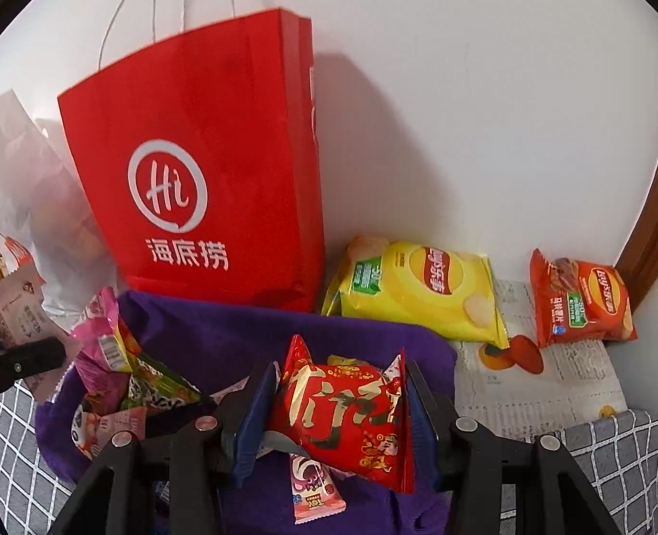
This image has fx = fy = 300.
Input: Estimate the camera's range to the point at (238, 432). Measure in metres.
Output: about 0.069 m
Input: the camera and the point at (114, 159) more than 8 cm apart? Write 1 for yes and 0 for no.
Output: 1
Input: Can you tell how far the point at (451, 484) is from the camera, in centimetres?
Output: about 5.7 cm
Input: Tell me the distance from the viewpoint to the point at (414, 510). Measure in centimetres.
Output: about 12.7 cm
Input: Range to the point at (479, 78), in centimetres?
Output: about 21.0 cm
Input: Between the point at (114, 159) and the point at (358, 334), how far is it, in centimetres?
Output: about 26.3 cm
